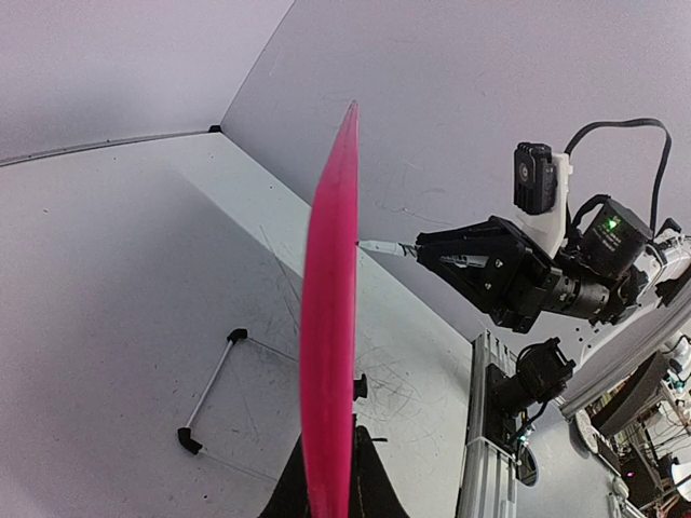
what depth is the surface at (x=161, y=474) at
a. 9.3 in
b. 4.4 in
a.
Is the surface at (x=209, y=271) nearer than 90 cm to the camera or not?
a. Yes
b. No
a.
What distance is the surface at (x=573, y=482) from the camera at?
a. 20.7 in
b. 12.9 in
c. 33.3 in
a.
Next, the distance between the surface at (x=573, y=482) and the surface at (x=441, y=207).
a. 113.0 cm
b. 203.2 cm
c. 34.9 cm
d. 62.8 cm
d.
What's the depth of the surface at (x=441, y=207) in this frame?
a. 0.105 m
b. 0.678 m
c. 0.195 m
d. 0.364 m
b.
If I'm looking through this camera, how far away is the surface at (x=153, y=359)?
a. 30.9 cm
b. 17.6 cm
a.
